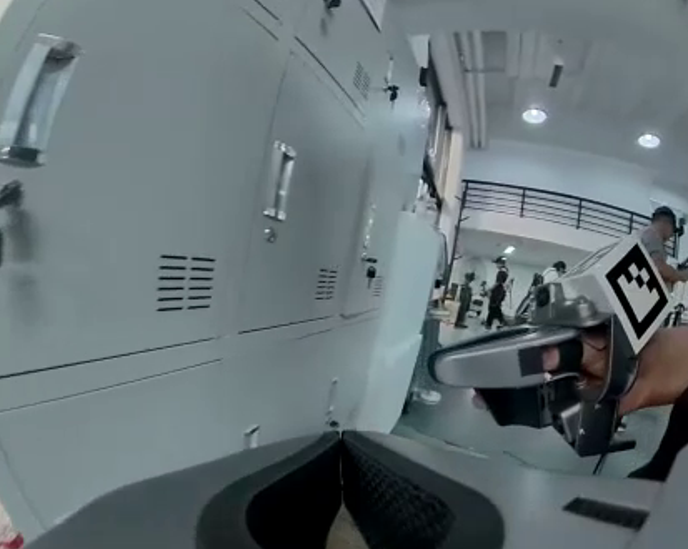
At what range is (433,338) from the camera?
2038mm

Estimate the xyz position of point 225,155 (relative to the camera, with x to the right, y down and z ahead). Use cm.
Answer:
(-13.4, -14.2, 26.7)

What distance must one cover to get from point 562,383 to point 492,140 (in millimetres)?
7272

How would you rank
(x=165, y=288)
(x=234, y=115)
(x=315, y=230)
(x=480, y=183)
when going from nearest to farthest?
(x=165, y=288)
(x=234, y=115)
(x=315, y=230)
(x=480, y=183)

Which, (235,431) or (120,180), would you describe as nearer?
(120,180)

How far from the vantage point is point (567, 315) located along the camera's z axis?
0.156 m

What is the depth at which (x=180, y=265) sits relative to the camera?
9.43 inches

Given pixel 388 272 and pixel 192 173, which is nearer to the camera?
pixel 192 173

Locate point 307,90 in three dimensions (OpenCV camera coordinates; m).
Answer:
(-0.054, -0.294, 0.360)

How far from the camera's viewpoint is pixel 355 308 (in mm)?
635

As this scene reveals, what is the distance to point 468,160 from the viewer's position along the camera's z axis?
5.939 meters

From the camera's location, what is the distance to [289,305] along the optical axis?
0.409 meters

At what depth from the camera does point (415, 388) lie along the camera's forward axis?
4.725 ft

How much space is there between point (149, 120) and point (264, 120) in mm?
152

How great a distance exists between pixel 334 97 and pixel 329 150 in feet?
0.338

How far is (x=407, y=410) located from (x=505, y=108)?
6094 millimetres

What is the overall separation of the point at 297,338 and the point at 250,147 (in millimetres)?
317

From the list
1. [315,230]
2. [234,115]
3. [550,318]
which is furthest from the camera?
[315,230]

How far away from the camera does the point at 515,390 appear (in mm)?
175

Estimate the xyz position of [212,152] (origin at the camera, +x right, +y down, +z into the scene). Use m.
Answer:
(-0.143, -0.140, 0.252)

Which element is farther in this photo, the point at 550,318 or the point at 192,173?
the point at 192,173

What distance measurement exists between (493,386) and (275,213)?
0.330 metres

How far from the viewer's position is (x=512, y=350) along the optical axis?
0.144 m
